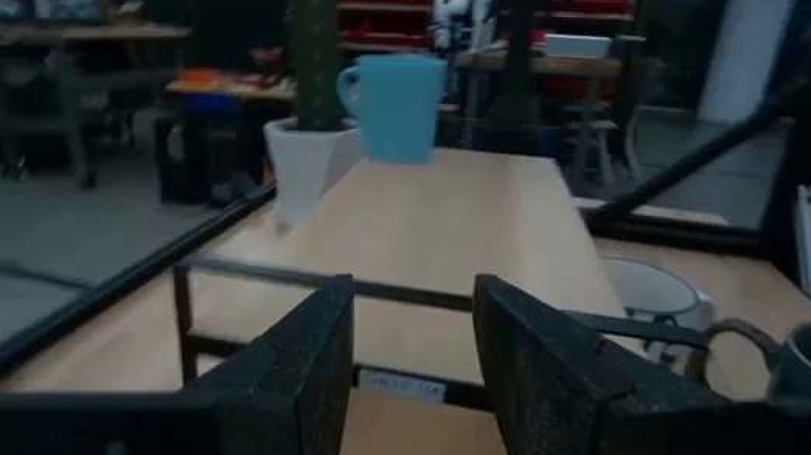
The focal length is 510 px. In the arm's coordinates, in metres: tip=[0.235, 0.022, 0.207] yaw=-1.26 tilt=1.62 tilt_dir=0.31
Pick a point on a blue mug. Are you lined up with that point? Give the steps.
Blue mug: at (401, 78)
Going straight down, the gripper lands: below the image
Gap right in the image ~ 0.011 m
Gap up in the image ~ 0.380 m
Image right, in the arm's axes = (cos(yaw), sin(yaw)) = (cos(-1.26), sin(-1.26)) = (0.306, -0.952)
Image up, in the arm's axes = (-sin(yaw), cos(yaw)) = (0.952, 0.306)
Move = gap right * image right + gap up * image up = 0.011 * (0.306, -0.952) + 0.380 * (0.952, 0.306) = (0.365, 0.106) m
New position = tip + move = (0.235, 0.022) + (0.365, 0.106) = (0.600, 0.128) m
Distance to move = sqrt(0.365**2 + 0.106**2) = 0.380 m
Lined up (within 0.02 m)? 0.380 >= 0.02, so no
